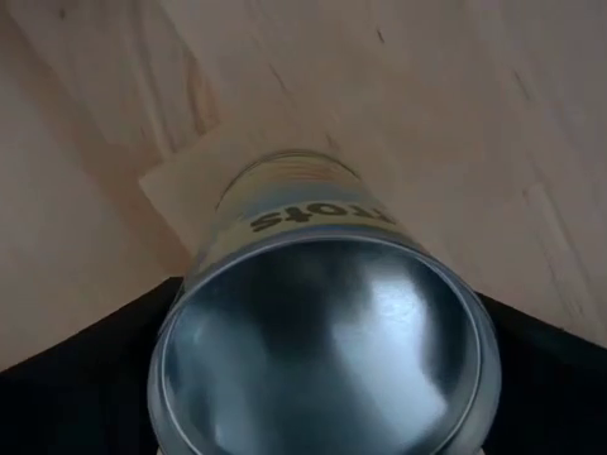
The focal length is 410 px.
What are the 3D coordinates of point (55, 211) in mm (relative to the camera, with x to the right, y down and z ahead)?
(-100, -6, 159)

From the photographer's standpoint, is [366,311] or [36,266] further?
[36,266]

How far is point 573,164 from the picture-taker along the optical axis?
17.2cm

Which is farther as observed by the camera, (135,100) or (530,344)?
(135,100)

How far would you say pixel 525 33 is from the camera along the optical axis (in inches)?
6.10

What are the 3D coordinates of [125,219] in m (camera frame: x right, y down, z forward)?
(-0.072, -0.003, 0.162)

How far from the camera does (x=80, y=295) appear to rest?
6.70 inches

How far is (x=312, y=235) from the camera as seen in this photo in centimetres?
6.9

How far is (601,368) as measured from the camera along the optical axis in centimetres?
6.5

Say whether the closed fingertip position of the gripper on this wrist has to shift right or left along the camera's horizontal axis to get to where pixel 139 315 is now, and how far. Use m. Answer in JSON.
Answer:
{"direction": "left", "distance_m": 0.037}

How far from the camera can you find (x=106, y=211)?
0.528 ft

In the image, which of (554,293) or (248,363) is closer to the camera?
(248,363)

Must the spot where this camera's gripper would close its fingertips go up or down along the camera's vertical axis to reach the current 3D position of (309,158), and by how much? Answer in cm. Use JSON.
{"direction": "up", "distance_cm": 4.6}

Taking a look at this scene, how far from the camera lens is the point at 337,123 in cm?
15.9

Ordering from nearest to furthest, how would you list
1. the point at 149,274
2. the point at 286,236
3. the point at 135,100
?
the point at 286,236, the point at 135,100, the point at 149,274

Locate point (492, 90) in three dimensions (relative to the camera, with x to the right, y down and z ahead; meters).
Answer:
(0.072, -0.053, 0.160)

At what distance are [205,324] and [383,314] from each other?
32mm

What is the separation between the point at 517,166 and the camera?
170mm

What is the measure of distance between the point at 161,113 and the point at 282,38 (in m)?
0.053

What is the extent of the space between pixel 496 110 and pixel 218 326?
0.466 ft

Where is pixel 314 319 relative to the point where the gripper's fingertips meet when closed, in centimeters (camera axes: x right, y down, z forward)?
(-0.3, -0.4, -3.6)

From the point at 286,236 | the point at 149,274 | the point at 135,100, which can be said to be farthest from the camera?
the point at 149,274

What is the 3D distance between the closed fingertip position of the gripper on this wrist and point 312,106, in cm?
8.1

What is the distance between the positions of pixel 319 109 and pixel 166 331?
11.1 centimetres

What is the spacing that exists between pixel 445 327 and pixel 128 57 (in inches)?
5.47

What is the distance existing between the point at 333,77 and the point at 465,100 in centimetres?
5.2

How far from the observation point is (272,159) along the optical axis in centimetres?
15.7
